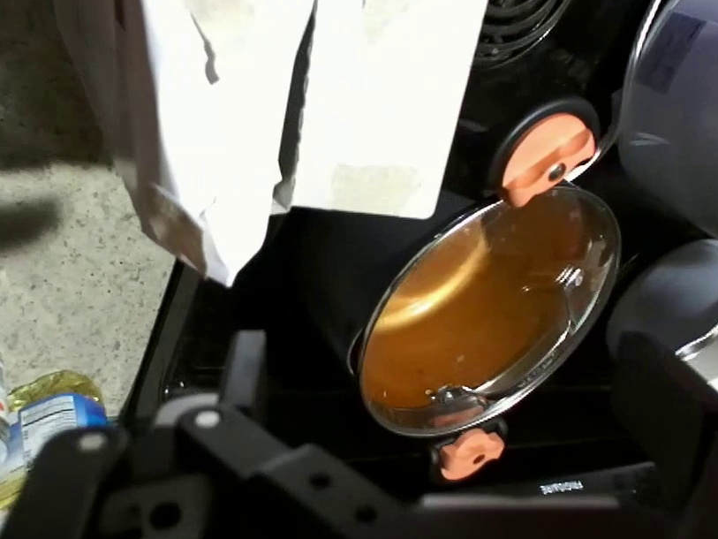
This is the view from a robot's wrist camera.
Prompt: Is the speckled stone counter at 55,289 more remote from the camera than the white box at 377,94? Reply YES or NO.
Response: YES

Prompt: Tell me the depth offset from pixel 236,224 to pixel 343,390.
Response: By about 432 mm.

Prompt: How far away does pixel 454,152 sit from the point where this was shot?
Response: That's 410 mm.

Prompt: Report the depth value at pixel 126,401.
Response: Estimated at 654 mm.

Prompt: Depth of pixel 452,62 from the viewer?
Response: The depth is 232 mm.

Prompt: Is pixel 646,172 in front of pixel 275,155, as seen from the camera? Reply YES or NO.
Response: NO

